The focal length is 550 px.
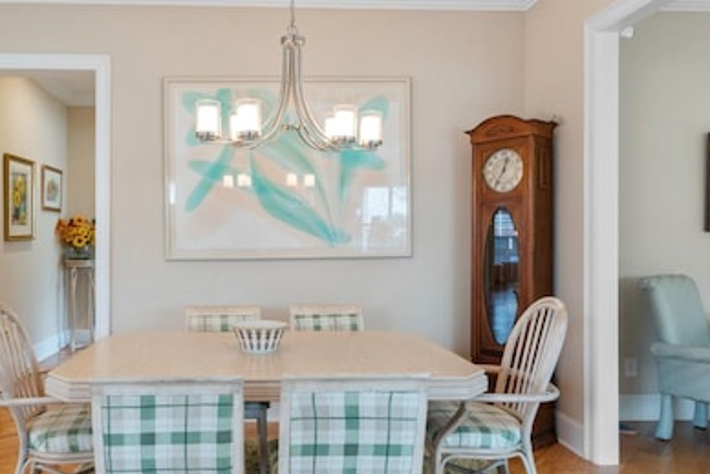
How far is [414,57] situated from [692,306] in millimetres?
2309

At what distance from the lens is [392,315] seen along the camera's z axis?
3.73 m

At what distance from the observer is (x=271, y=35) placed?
3.55 metres

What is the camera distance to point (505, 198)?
346cm

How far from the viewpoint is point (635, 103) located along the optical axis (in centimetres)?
394

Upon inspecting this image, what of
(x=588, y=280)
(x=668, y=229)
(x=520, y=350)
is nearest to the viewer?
(x=520, y=350)

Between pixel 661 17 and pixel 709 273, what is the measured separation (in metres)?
1.70

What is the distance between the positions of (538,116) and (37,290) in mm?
4651

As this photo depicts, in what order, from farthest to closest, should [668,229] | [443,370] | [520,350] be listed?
[668,229]
[520,350]
[443,370]

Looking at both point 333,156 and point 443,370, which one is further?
point 333,156

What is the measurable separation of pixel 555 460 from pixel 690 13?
298 centimetres

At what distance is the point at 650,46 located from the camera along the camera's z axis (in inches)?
156

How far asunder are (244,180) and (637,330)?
275cm

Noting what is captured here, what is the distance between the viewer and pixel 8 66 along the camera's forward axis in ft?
10.6

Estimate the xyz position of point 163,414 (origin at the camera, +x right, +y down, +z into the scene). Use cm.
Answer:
(-55, 51, 151)

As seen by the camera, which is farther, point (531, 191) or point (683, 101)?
point (683, 101)

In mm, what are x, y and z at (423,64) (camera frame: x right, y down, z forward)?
(423, -1131, 3775)

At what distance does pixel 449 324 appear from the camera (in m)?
3.81

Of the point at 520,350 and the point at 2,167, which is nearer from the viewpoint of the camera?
the point at 520,350

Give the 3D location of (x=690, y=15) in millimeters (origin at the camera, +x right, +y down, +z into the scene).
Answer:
(2134, -1438, 4020)

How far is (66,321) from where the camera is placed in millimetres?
5739

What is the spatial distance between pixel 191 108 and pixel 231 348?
1806 millimetres

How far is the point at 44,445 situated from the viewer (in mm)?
1947
